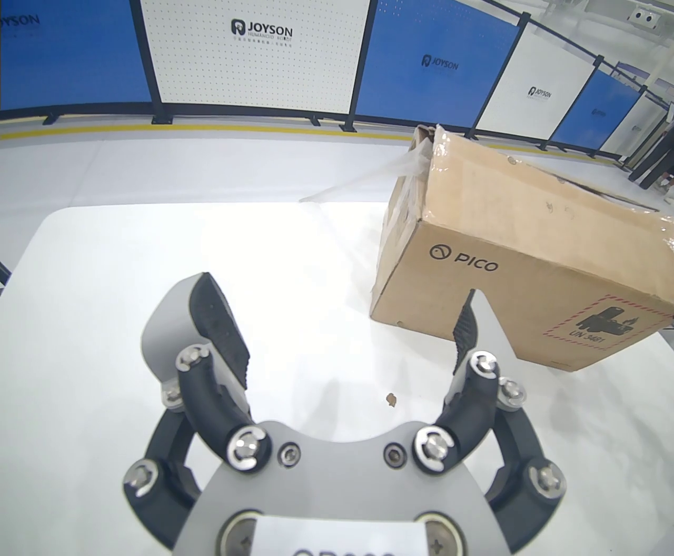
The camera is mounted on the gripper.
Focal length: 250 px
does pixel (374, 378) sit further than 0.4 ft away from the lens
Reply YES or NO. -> YES
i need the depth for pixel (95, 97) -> around 5.0 ft
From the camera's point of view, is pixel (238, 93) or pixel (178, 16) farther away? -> pixel (238, 93)
